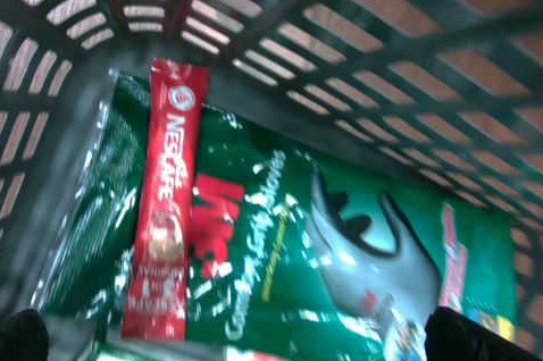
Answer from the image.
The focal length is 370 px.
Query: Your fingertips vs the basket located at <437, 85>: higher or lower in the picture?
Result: Lower.
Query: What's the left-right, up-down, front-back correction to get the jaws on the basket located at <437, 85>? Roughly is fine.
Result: Right by 7 centimetres, then up by 5 centimetres, then forward by 6 centimetres.
